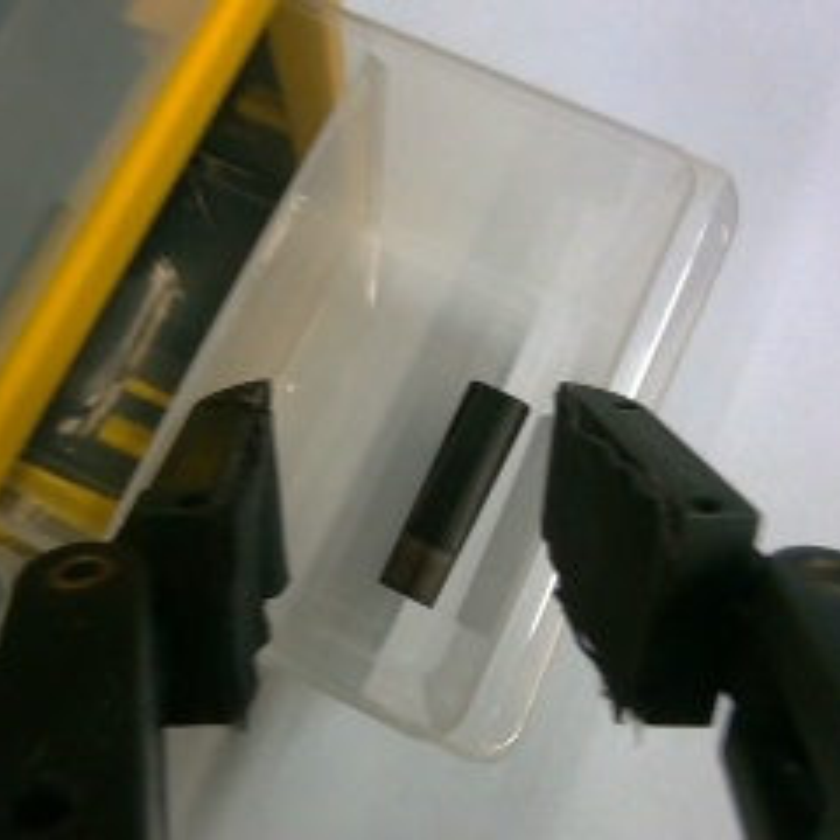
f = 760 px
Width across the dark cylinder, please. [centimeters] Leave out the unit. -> 1.6
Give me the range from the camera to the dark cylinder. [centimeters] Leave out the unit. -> 19.8
